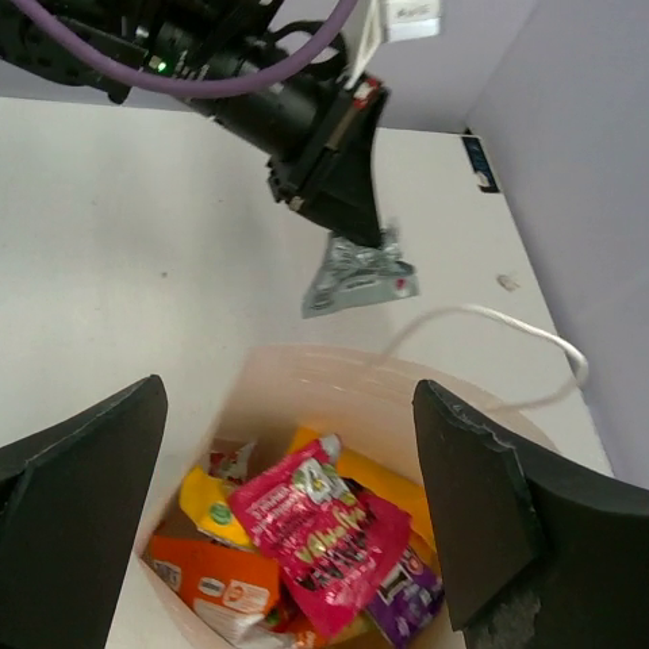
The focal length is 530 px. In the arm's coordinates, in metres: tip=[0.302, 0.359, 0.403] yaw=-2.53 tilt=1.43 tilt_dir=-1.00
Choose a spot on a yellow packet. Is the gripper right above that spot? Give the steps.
Yellow packet: pixel (204, 494)
Going straight down, the gripper lands at: (207, 528)
Error right in the picture ≈ -0.003 m
Error up in the picture ≈ 0.023 m
Picture right, in the arm's axes = (cos(yaw), sin(yaw)) = (cos(-2.53), sin(-2.53)) = (-0.819, -0.574)
Picture up, in the arm's axes = (-sin(yaw), cos(yaw)) = (0.574, -0.819)
Move = error right × picture right + error up × picture up = -0.003 × (-0.819, -0.574) + 0.023 × (0.574, -0.819) = (0.016, -0.017) m
Goal = tip + move = (0.302, 0.359) + (0.016, -0.017) = (0.318, 0.342) m
Distance to move = √(0.016² + (-0.017)²) = 0.023 m
Lined up (within 0.02 m)? 0.023 ≥ 0.02, so no
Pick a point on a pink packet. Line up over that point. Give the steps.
Pink packet: pixel (335, 541)
Going straight down, the gripper lands at: (207, 528)
Error right in the picture ≈ 0.079 m
Error up in the picture ≈ -0.005 m
Picture right, in the arm's axes = (cos(yaw), sin(yaw)) = (cos(-2.53), sin(-2.53)) = (-0.819, -0.574)
Picture up, in the arm's axes = (-sin(yaw), cos(yaw)) = (0.574, -0.819)
Move = error right × picture right + error up × picture up = 0.079 × (-0.819, -0.574) + (-0.005) × (0.574, -0.819) = (-0.068, -0.041) m
Goal = tip + move = (0.302, 0.359) + (-0.068, -0.041) = (0.234, 0.318) m
Distance to move = √((-0.068)² + (-0.041)²) = 0.079 m
Lined up before moving (within 0.02 m)? 0.079 ≥ 0.02, so no
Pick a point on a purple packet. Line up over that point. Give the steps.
Purple packet: pixel (406, 605)
Going straight down, the gripper lands at: (207, 528)
Error right in the picture ≈ 0.128 m
Error up in the picture ≈ -0.040 m
Picture right, in the arm's axes = (cos(yaw), sin(yaw)) = (cos(-2.53), sin(-2.53)) = (-0.819, -0.574)
Picture up, in the arm's axes = (-sin(yaw), cos(yaw)) = (0.574, -0.819)
Move = error right × picture right + error up × picture up = 0.128 × (-0.819, -0.574) + (-0.040) × (0.574, -0.819) = (-0.128, -0.041) m
Goal = tip + move = (0.302, 0.359) + (-0.128, -0.041) = (0.174, 0.318) m
Distance to move = √((-0.128)² + (-0.041)²) = 0.134 m
Lined up before moving (within 0.02 m)? 0.134 ≥ 0.02, so no
